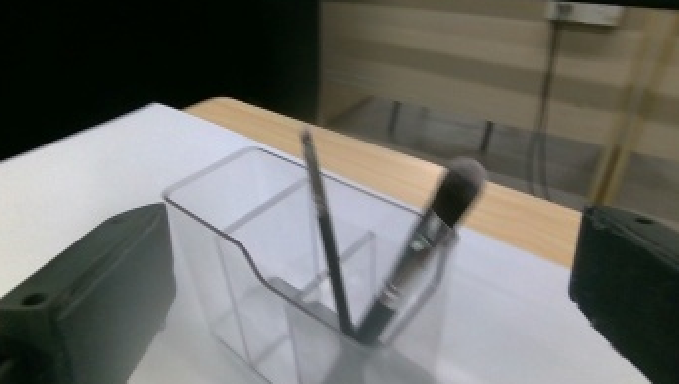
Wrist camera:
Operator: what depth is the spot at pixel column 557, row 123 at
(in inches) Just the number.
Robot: 51.7
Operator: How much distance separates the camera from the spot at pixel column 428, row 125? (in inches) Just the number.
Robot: 78.2
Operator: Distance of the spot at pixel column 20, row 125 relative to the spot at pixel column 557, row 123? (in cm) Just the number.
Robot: 135.4
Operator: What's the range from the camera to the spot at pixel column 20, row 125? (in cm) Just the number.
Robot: 74.5
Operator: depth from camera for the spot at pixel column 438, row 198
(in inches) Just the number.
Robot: 6.6
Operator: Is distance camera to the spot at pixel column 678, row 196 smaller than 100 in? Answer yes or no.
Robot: yes
